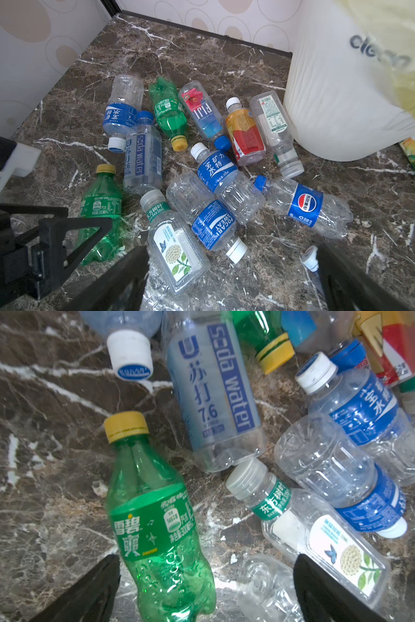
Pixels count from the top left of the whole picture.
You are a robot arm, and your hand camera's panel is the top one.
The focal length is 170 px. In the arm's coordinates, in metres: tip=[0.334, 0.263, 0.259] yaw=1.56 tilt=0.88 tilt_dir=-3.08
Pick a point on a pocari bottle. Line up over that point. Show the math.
Pocari bottle: pixel (210, 223)
Going straight down, the gripper lands at: (241, 240)
Gap right in the picture ~ -0.046 m
Gap up in the picture ~ 0.023 m
Picture right, in the arm's axes = (cos(yaw), sin(yaw)) = (cos(1.56), sin(1.56)) = (0.011, 1.000)
Picture up, in the arm's axes = (-sin(yaw), cos(yaw)) = (-1.000, 0.011)
Move = gap right * picture right + gap up * picture up = -0.046 * (0.011, 1.000) + 0.023 * (-1.000, 0.011) = (-0.024, -0.046) m
Goal = tip + move = (0.334, 0.263) + (-0.024, -0.046) = (0.310, 0.217) m
Distance to move = sqrt((-0.024)**2 + (-0.046)**2) = 0.052 m
Lined up before moving (within 0.02 m)? 0.052 >= 0.02, so no
